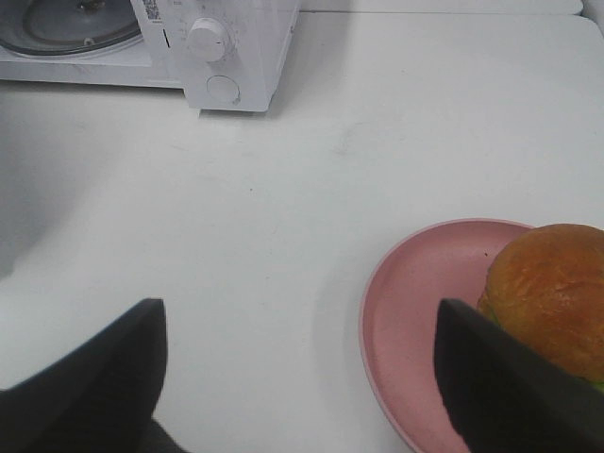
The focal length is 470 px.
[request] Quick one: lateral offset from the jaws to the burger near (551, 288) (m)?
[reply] Estimate: 0.149 m to the right.
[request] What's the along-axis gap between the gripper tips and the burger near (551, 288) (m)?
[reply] Looks like 0.139 m.
